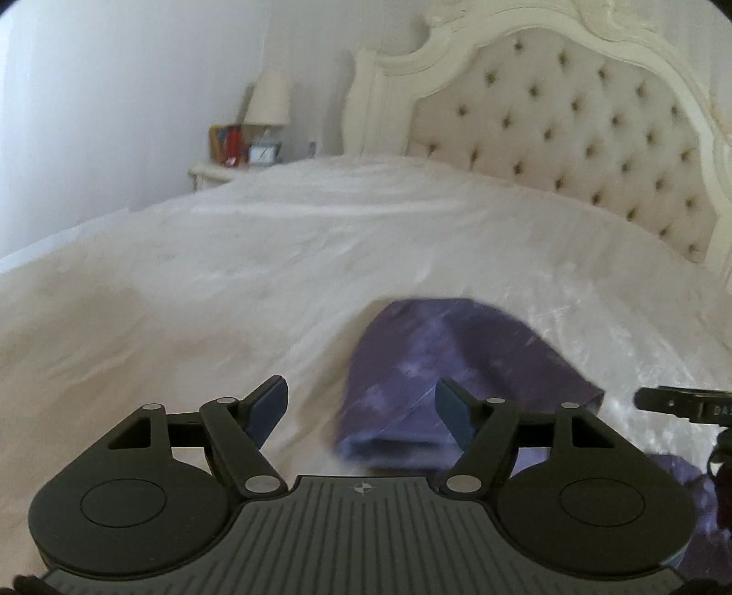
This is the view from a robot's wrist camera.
From the look of it, the tufted headboard located at x=571, y=119 is 93.1 centimetres from the camera.
Between the lamp located at x=270, y=98 and the spot at pixel x=258, y=192, the one lying at greater depth is the lamp located at x=270, y=98.
From where the picture was taken, the white bedspread located at x=228, y=274 is about 37.8 centimetres away.
The lamp located at x=270, y=98 lies at a distance from the white bedspread located at x=228, y=274 of about 136.3 centimetres.
